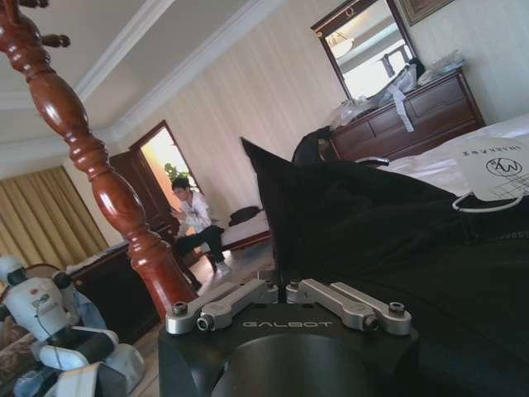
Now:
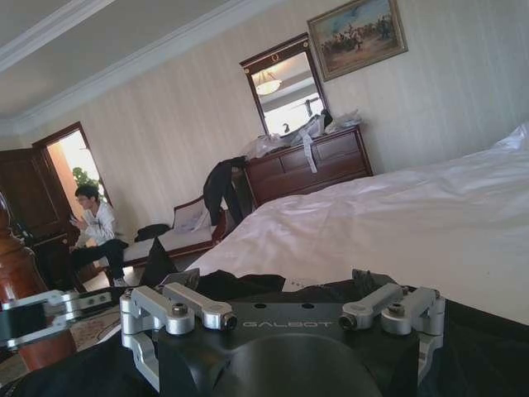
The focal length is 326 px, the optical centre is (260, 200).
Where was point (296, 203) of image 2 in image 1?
[410, 165]
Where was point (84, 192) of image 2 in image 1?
[179, 184]
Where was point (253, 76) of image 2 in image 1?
[327, 38]
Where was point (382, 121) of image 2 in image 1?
[489, 58]
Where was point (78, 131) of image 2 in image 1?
[164, 128]
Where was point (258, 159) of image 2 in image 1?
[344, 127]
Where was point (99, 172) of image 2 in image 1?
[187, 164]
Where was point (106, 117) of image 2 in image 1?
[187, 111]
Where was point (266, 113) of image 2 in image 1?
[344, 76]
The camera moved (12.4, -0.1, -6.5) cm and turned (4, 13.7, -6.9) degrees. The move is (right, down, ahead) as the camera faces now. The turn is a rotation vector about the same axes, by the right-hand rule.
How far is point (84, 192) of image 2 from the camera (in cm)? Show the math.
Match in image 1: (179, 184)
Lens distortion: small
With the camera's turn undone = (179, 184) rotated by (-4, -13.7, 6.9) degrees = (91, 191)
Disparity in x = 91 - 84 = 7 px, too small to triangulate
Estimated depth ~ 341.8 cm
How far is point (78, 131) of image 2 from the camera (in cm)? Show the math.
Match in image 1: (164, 128)
Lens distortion: small
With the camera's turn undone = (164, 128) rotated by (-4, -13.7, 6.9) degrees = (83, 129)
Disparity in x = 83 - 78 = 5 px, too small to triangulate
Estimated depth ~ 428.3 cm
